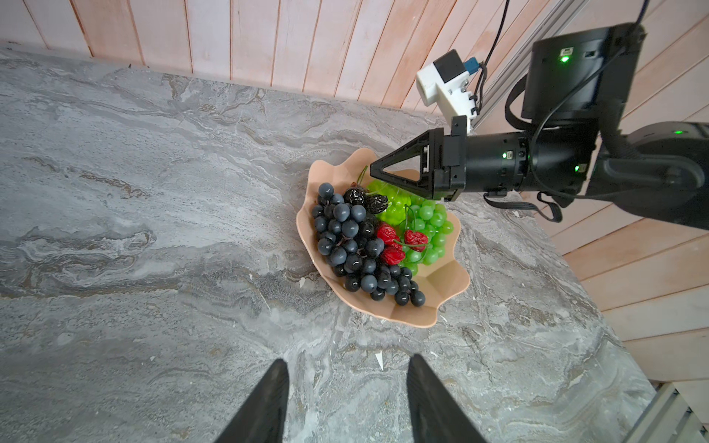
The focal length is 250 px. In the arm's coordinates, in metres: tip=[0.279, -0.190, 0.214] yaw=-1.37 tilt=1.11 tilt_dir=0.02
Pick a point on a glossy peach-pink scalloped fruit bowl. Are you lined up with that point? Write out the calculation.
Glossy peach-pink scalloped fruit bowl: pixel (441, 283)
Going straight down, the gripper lands at: (275, 401)
Gap right in the image ≈ 0.198 m
Gap up in the image ≈ 0.125 m
Image right, in the arm's axes = (cos(yaw), sin(yaw)) = (cos(-1.37), sin(-1.37)) = (0.199, -0.980)
Image up, in the arm's axes = (-sin(yaw), cos(yaw)) = (0.980, 0.199)
Move = gap right · image right + gap up · image up = 0.198 · (0.199, -0.980) + 0.125 · (0.980, 0.199) = (0.162, -0.169) m
New position = tip + move = (0.279, -0.190) + (0.162, -0.169) = (0.441, -0.359) m
Distance to move = √(0.162² + (-0.169)²) = 0.234 m
Lined up (within 0.02 m)? 0.234 ≥ 0.02, so no
